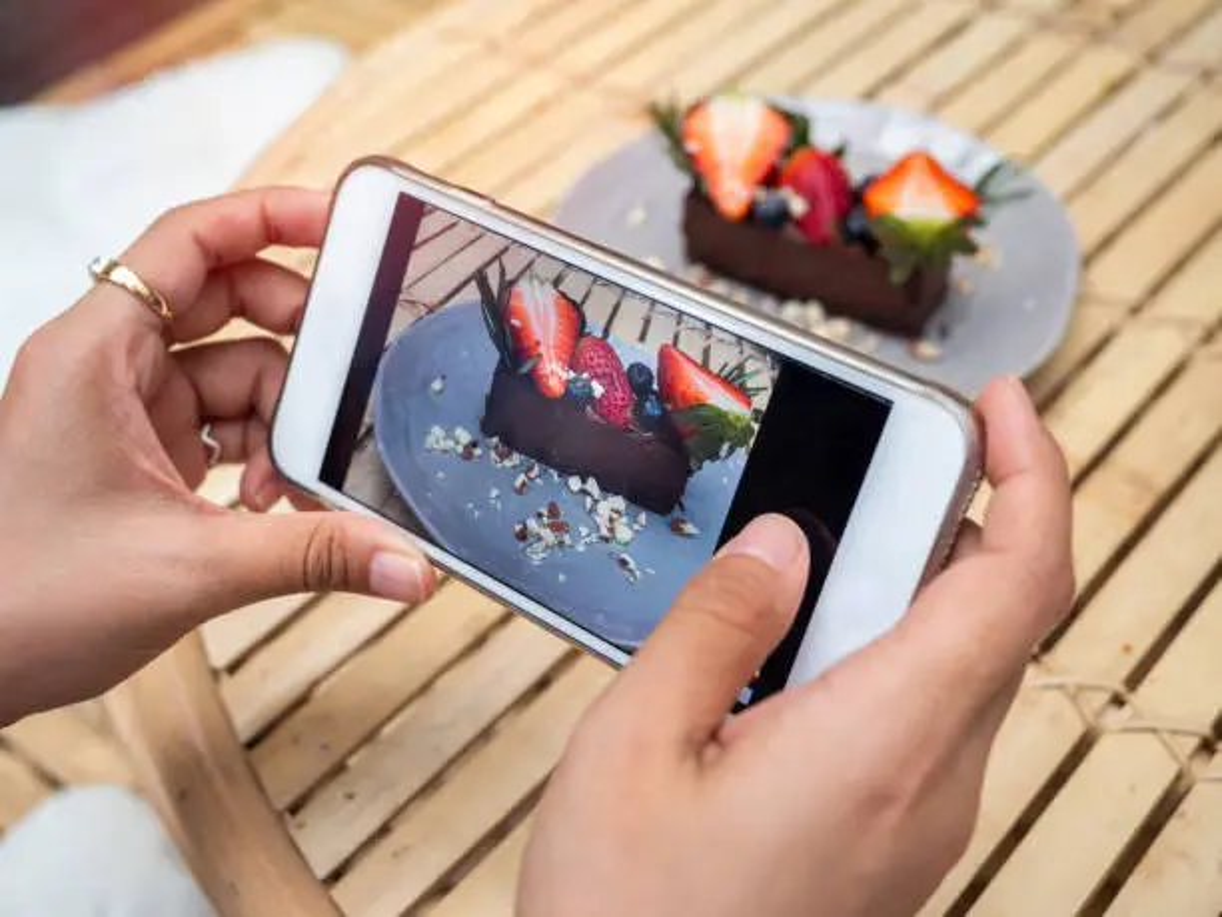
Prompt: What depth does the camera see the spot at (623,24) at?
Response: About 97.2 cm

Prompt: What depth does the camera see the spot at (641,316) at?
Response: About 63.9 cm

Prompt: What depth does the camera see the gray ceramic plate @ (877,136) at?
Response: About 87.9 cm

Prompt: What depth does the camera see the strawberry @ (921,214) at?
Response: About 80.3 cm

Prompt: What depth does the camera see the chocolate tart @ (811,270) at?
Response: About 84.5 cm

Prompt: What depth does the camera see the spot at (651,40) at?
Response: About 96.2 cm

